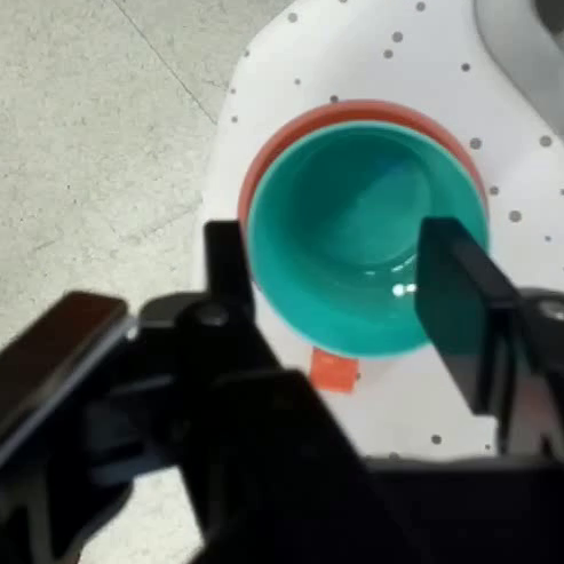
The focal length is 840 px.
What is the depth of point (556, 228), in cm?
22.7
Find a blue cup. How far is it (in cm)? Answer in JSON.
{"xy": [366, 179], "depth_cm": 21.6}
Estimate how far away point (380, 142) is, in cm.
21.2
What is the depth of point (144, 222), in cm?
80.4
